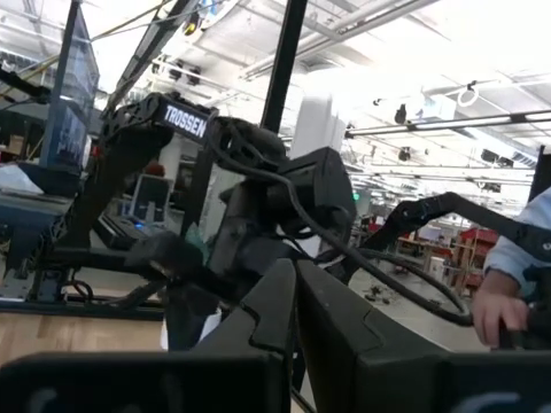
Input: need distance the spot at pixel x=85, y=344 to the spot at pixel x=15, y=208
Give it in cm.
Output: Roughly 47.6 cm in a straight line.
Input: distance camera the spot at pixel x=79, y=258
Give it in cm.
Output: Looks like 66.2 cm.
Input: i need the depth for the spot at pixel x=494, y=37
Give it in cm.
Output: Roughly 321.8 cm.
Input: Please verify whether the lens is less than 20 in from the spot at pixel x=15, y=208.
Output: No.
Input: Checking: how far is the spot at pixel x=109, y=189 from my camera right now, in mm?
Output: The depth is 607 mm.
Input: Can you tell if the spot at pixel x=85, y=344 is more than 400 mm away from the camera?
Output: Yes.
